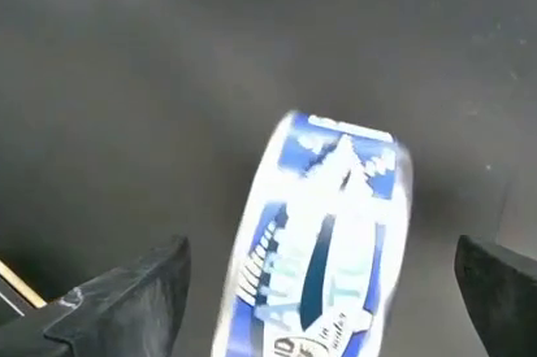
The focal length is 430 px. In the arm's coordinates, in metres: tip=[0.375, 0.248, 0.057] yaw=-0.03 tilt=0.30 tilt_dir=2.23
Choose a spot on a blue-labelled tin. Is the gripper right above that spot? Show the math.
Blue-labelled tin: pixel (315, 260)
Where the gripper would land: (335, 257)
Offset right in the image ≈ -0.001 m
Offset up in the image ≈ 0.008 m
Image right, in the arm's axes = (cos(yaw), sin(yaw)) = (cos(-0.03), sin(-0.03)) = (1.000, -0.030)
Image up, in the arm's axes = (-sin(yaw), cos(yaw)) = (0.030, 1.000)
Move = offset right · image right + offset up · image up = -0.001 · (1.000, -0.030) + 0.008 · (0.030, 1.000) = (-0.001, 0.008) m
Goal = tip + move = (0.375, 0.248) + (-0.001, 0.008) = (0.374, 0.256) m
Distance to move = √((-0.001)² + 0.008²) = 0.008 m
Lined up (within 0.02 m)? 0.008 < 0.02, so yes
